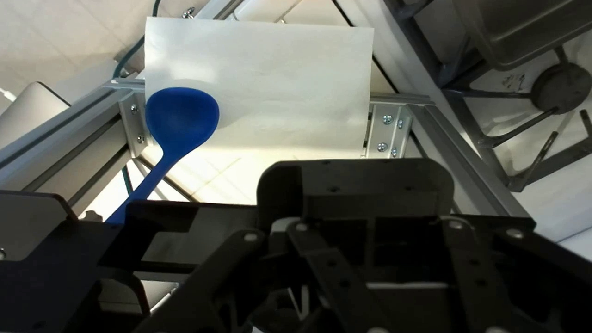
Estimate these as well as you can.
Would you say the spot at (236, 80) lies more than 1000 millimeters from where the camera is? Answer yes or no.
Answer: no
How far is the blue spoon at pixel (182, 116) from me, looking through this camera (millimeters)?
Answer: 409 millimeters
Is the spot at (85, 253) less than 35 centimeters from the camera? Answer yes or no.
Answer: yes
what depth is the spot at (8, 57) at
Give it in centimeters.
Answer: 138.9 centimeters
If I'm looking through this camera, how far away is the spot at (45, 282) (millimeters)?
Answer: 198 millimeters
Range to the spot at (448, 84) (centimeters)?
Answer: 45.3 centimeters
